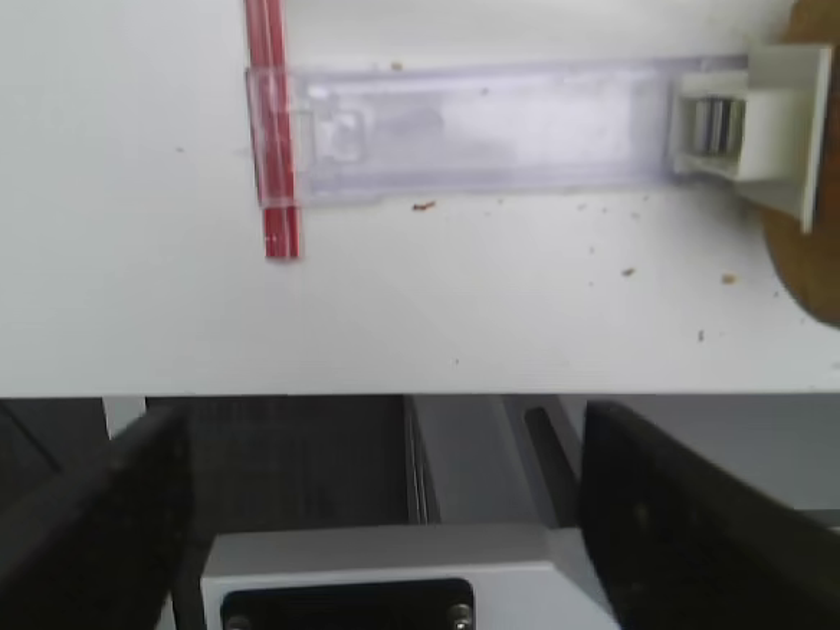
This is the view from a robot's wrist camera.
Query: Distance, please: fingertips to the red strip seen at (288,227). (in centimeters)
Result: 11.5 centimeters
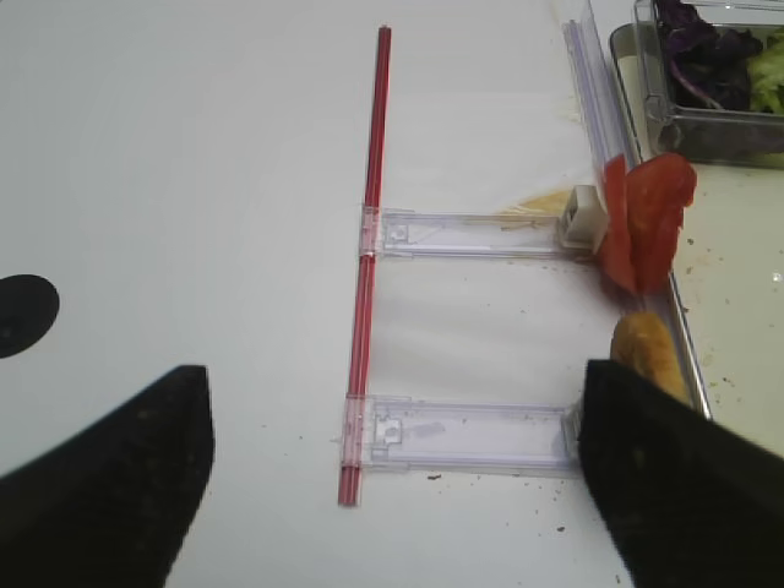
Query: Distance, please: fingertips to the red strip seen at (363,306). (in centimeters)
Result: 25.6 centimeters
